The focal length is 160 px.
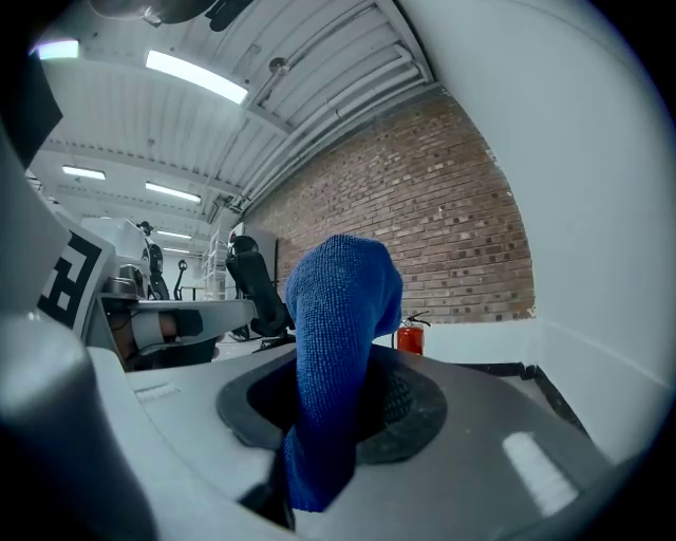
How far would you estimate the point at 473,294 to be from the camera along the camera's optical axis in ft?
2.53

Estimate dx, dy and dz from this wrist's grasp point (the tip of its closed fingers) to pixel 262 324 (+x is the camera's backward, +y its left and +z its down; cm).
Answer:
(-96.1, 53.0, 38.8)

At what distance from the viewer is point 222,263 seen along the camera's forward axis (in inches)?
102.91

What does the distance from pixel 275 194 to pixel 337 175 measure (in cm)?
133.1

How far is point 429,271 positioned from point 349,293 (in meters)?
1.08

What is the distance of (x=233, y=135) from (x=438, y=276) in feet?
9.38

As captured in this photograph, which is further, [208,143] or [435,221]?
[208,143]

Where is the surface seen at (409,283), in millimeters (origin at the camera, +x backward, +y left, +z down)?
(-1040, -511, 130)

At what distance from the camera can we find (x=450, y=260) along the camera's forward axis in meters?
0.88

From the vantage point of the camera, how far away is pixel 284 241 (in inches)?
80.51

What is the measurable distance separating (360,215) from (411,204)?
438 mm

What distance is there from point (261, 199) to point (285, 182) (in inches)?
32.40

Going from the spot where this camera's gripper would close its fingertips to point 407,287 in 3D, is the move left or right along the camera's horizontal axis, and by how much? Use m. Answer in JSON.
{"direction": "right", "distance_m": 0.505}

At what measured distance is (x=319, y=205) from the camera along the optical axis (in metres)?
1.69

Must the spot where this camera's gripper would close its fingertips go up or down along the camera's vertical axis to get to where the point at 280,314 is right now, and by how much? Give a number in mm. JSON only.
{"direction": "down", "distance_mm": 297}

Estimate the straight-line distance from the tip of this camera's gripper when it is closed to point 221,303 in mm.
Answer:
96

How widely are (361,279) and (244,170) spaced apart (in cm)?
316.4

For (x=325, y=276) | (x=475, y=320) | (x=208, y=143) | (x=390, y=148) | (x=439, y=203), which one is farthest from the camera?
(x=208, y=143)

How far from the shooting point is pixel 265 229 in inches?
96.54

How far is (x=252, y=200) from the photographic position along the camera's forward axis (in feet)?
8.60

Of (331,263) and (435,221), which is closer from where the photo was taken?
(331,263)

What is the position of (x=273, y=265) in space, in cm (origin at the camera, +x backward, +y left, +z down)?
(-204.7, 83.9, 1.1)

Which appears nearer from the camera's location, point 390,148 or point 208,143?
point 390,148

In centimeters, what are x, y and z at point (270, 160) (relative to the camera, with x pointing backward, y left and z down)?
(-181.8, 86.5, -140.5)

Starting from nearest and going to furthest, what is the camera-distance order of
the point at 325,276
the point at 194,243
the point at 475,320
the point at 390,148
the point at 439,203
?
the point at 325,276 < the point at 475,320 < the point at 439,203 < the point at 390,148 < the point at 194,243

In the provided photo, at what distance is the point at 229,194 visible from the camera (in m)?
2.56

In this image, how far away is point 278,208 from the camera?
7.440 feet
